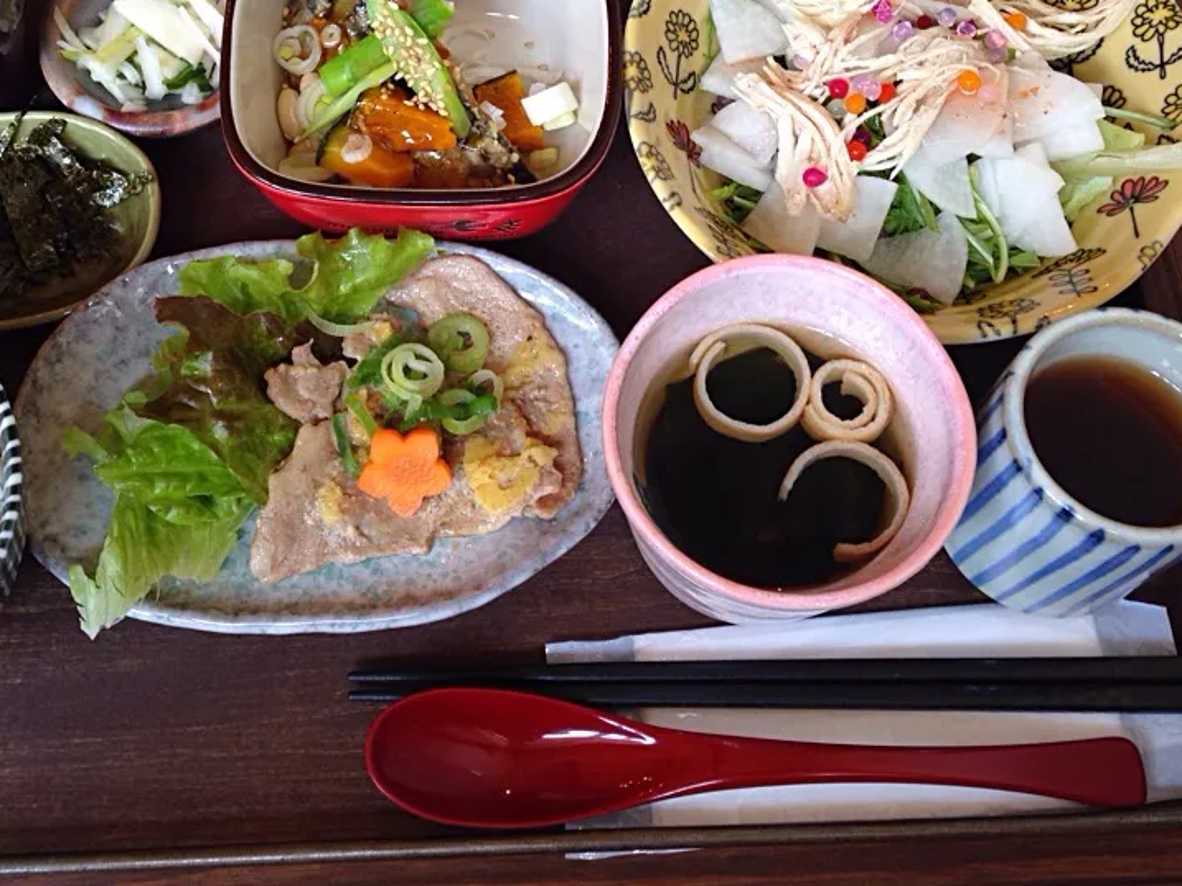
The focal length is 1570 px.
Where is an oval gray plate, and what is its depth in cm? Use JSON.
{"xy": [327, 589], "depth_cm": 43.7}
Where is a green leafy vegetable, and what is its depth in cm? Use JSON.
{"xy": [216, 411], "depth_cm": 44.0}
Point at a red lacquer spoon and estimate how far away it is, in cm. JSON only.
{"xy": [656, 761], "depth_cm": 41.3}
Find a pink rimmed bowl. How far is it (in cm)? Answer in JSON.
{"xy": [825, 332], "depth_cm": 42.4}
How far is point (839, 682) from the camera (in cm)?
42.3
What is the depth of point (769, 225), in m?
0.466
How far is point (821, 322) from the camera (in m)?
0.422
